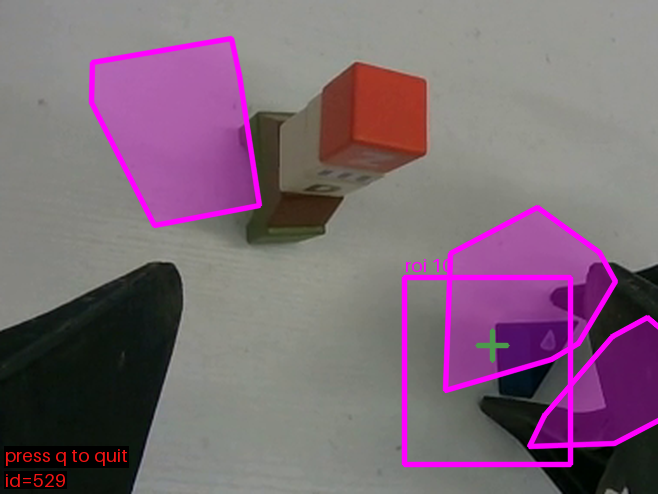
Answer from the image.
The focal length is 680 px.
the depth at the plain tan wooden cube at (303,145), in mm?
268 mm.
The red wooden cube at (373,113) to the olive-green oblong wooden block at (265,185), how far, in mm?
My estimate is 97 mm.
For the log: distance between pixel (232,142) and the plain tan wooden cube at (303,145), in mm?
It's about 85 mm.
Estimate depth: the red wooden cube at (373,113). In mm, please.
The camera is 229 mm from the red wooden cube at (373,113).
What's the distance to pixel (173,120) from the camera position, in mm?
332 mm.
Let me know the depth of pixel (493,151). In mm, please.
411 mm or so.
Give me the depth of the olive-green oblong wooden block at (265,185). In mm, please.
I'd say 313 mm.
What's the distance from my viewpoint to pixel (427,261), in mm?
That's 381 mm.
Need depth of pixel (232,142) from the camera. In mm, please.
The camera is 343 mm from pixel (232,142).
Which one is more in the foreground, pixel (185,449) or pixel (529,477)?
It's pixel (185,449).
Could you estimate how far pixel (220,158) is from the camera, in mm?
About 339 mm from the camera.
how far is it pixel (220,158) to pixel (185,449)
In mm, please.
~137 mm
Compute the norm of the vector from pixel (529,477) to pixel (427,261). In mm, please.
~142 mm
